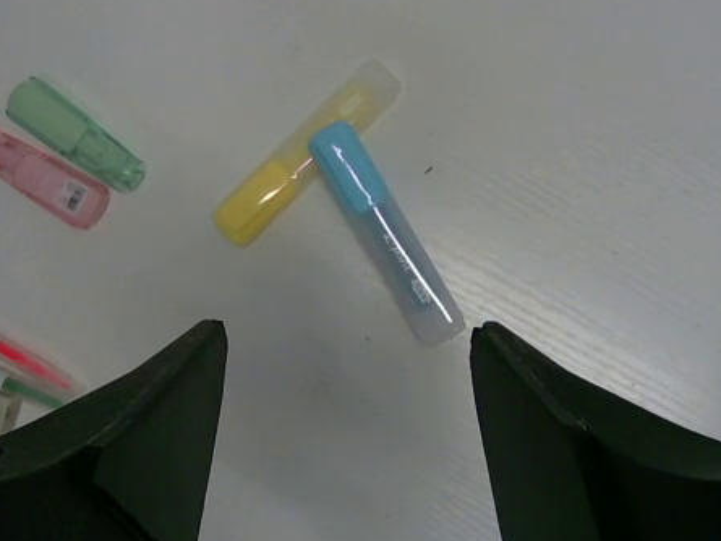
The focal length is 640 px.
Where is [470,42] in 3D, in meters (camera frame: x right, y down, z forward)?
(0.057, -0.118, 0.325)

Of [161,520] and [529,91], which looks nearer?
[161,520]

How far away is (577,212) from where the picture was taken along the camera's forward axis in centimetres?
31.4

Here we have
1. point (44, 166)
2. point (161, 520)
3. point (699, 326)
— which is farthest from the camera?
point (44, 166)

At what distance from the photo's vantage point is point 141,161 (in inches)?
13.26

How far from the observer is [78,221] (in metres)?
0.328

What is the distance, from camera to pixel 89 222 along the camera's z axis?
33.2cm

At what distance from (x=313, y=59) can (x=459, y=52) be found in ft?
0.250

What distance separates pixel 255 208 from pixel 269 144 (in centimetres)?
3.8

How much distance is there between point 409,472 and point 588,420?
23.8 cm

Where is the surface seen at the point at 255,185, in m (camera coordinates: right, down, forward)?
(-0.053, -0.043, 0.320)

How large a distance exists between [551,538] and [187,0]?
33.3 cm

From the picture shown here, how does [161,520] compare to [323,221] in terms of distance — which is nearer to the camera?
[161,520]

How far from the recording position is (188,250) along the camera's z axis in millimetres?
331

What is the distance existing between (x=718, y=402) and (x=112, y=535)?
0.300m

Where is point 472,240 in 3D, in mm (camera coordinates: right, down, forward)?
(56, -15, 318)

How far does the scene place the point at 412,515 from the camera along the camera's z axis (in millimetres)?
312

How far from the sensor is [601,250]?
1.024ft

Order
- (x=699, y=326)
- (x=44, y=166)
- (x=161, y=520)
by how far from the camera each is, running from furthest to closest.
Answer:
(x=44, y=166) → (x=699, y=326) → (x=161, y=520)

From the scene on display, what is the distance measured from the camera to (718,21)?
12.37 inches

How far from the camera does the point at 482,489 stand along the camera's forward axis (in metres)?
0.310

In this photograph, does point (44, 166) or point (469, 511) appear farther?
point (44, 166)
